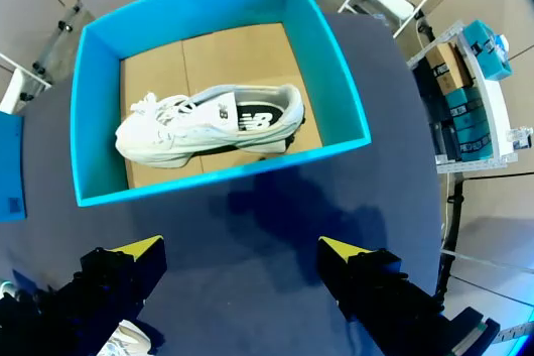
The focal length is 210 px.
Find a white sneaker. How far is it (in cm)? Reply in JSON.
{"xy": [253, 119], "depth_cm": 31.2}
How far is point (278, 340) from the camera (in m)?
0.322
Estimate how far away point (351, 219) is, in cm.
34.4
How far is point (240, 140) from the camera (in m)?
0.261
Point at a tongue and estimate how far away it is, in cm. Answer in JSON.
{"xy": [218, 112], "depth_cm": 25.4}
